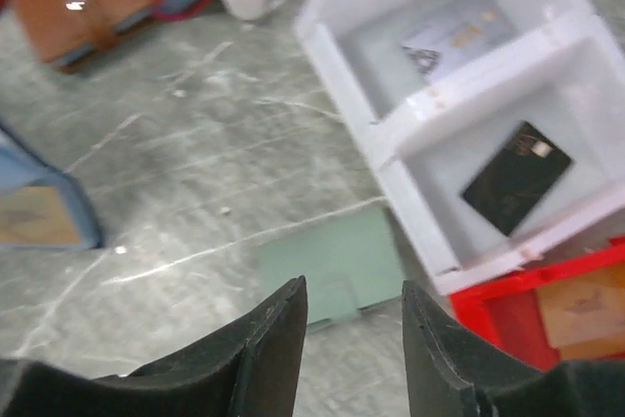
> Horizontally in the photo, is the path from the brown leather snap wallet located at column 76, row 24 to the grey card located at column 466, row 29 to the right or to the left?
right
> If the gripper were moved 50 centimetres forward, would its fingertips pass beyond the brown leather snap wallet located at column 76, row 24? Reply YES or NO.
YES.
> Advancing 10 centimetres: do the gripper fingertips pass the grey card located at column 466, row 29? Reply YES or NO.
NO.
